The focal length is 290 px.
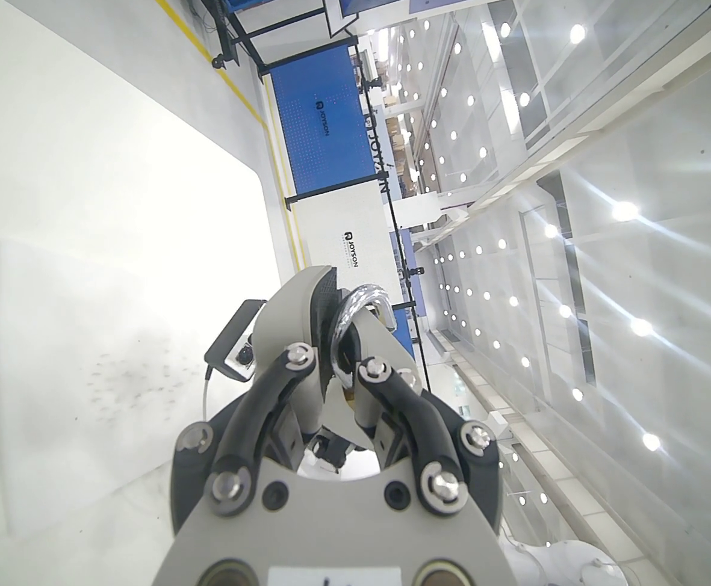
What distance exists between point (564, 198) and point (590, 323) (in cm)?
192.8

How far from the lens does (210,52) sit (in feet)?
6.319

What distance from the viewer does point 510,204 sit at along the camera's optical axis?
5.469 metres

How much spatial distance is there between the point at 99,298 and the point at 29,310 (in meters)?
0.058

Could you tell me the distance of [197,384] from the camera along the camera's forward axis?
356 mm

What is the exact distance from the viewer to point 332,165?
3.125 meters

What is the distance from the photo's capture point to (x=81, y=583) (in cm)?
17.9

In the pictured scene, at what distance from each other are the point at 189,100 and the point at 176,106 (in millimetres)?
194

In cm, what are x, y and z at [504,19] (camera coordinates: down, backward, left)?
(-445.4, -448.2, -243.8)

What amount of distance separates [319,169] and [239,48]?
1279 millimetres

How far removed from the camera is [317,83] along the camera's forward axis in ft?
9.910

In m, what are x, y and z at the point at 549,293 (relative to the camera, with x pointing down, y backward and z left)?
(0.006, -4.987, -3.334)

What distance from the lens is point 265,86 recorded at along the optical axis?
3058 millimetres

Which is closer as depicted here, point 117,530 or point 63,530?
point 63,530

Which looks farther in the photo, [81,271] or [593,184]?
[593,184]

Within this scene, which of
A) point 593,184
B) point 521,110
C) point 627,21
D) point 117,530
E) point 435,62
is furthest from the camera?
point 435,62

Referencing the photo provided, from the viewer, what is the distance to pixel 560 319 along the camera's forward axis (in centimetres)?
488.4
